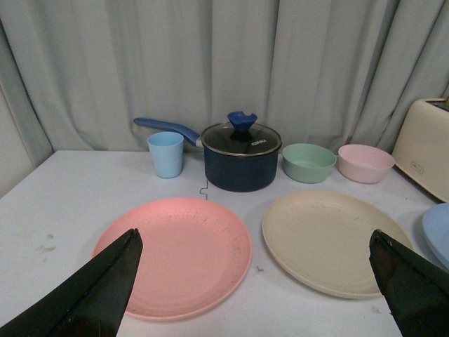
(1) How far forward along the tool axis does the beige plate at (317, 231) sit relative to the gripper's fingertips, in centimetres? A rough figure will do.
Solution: 28 cm
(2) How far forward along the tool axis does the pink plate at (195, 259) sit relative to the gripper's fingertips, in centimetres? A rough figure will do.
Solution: 22 cm
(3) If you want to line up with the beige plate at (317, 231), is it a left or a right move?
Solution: right
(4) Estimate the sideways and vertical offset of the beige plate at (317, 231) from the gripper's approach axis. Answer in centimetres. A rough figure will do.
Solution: right 15 cm, down 25 cm
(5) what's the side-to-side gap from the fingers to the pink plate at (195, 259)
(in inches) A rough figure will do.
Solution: left 2 in
